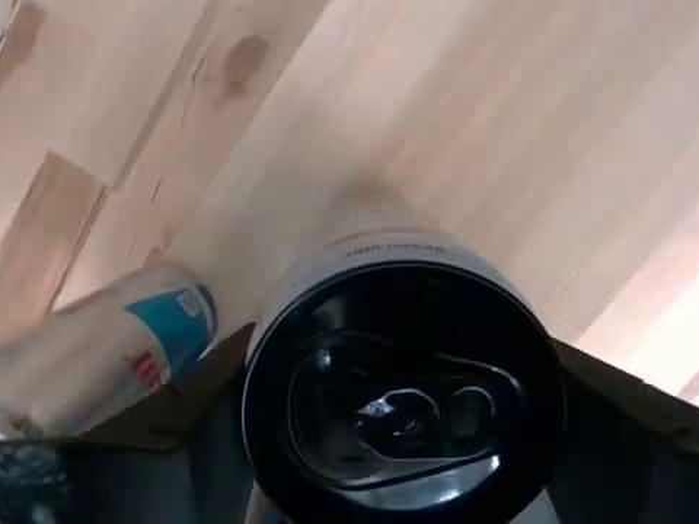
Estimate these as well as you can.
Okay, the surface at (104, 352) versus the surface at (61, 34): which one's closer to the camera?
the surface at (104, 352)

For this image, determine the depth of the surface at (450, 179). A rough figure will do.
0.22 metres

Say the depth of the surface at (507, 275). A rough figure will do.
0.23 metres

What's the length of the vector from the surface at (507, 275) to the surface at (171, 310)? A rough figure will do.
0.16 metres

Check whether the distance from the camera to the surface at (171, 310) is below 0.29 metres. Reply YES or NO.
YES

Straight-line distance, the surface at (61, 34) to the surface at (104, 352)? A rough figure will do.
0.20 metres

